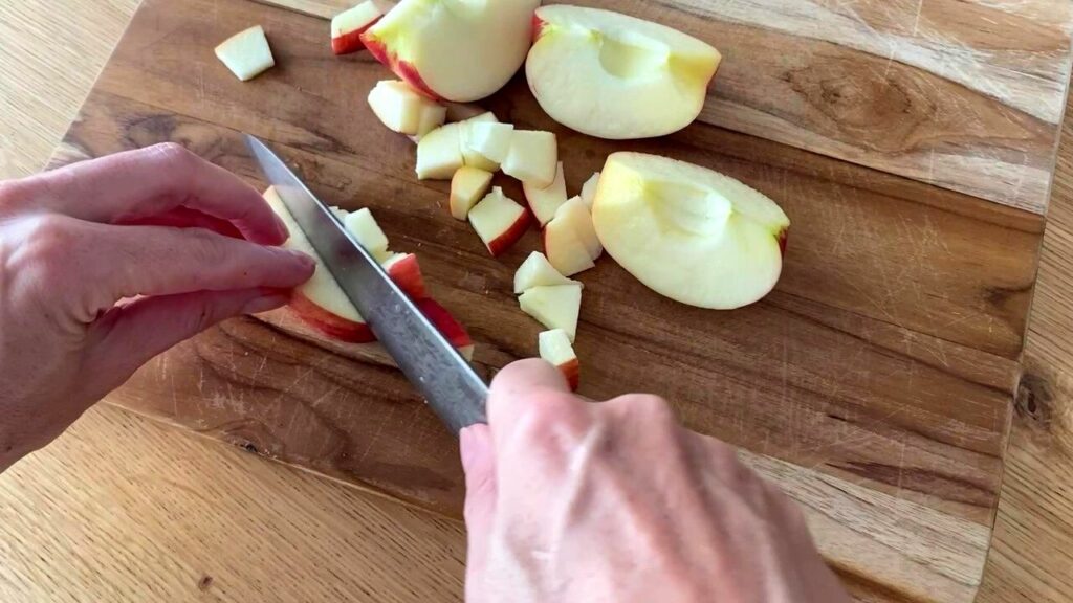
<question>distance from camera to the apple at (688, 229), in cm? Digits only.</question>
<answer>46.3</answer>
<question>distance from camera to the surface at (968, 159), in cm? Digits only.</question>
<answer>47.3</answer>
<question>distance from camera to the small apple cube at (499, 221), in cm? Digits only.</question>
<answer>46.2</answer>
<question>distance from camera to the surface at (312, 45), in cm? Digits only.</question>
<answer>49.5</answer>
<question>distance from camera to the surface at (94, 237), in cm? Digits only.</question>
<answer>38.7</answer>
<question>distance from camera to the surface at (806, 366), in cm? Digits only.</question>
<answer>45.0</answer>
